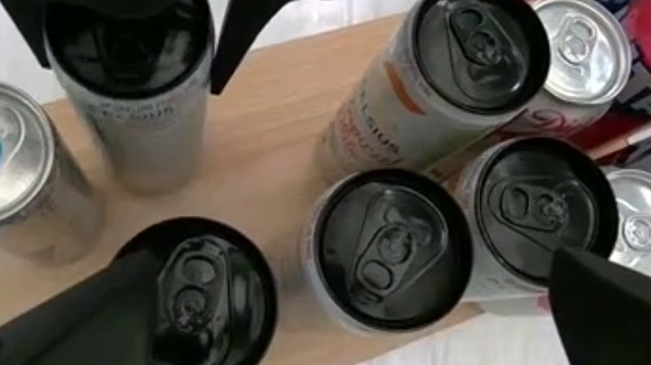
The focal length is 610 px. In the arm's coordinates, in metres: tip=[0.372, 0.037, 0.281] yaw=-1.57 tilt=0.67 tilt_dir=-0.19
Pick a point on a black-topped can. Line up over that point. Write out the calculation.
Black-topped can: pixel (215, 324)
Where the gripper would land: (286, 324)
Error right in the picture ≈ -0.022 m
Error up in the picture ≈ 0.000 m
Picture right, in the arm's axes = (cos(yaw), sin(yaw)) = (cos(-1.57), sin(-1.57)) = (0.001, -1.000)
Picture up, in the arm's axes = (-sin(yaw), cos(yaw)) = (1.000, 0.001)
Move = error right × picture right + error up × picture up = -0.022 × (0.001, -1.000) + 0.000 × (1.000, 0.001) = (0.000, 0.022) m
Target = tip + move = (0.372, 0.037) + (0.000, 0.022) = (0.372, 0.059) m
Length of the move = √(0.000² + 0.022²) = 0.022 m
Already lined up (within 0.02 m)? 0.022 ≥ 0.02, so no
